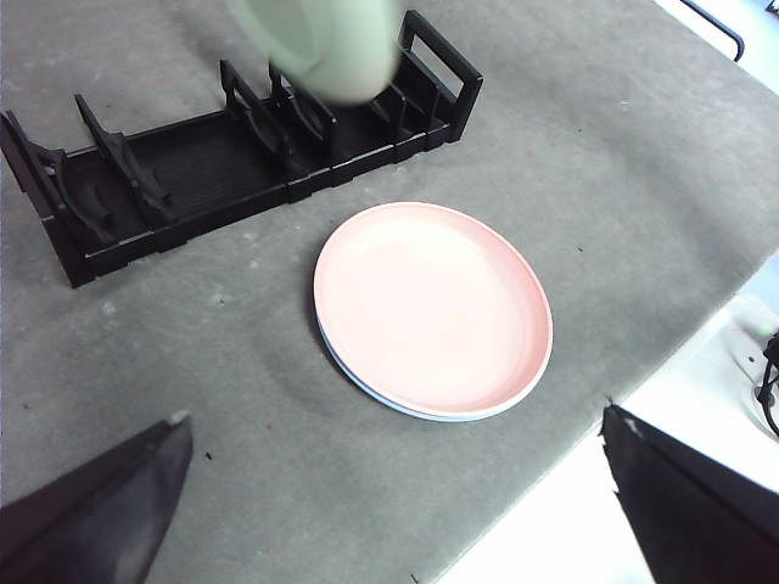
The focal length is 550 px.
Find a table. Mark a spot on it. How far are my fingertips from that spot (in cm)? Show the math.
Where the fingertips would meet: pixel (403, 425), depth ≈ 12.3 cm
Table: pixel (244, 377), depth ≈ 41.1 cm
Forward = object depth - fingertip depth = 41.1 - 12.3 = 28.8 cm
Right of the fingertips ≈ -11.6 cm
Down from the fingertips ≈ 3.4 cm
Distance = sqrt(forward^2 + right^2 + down^2) = sqrt(28.8^2 + (-11.6)^2 + 3.4^2) = 31.2 cm
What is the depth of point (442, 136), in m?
0.590
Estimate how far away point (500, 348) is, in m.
0.464
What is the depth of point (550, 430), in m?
0.443
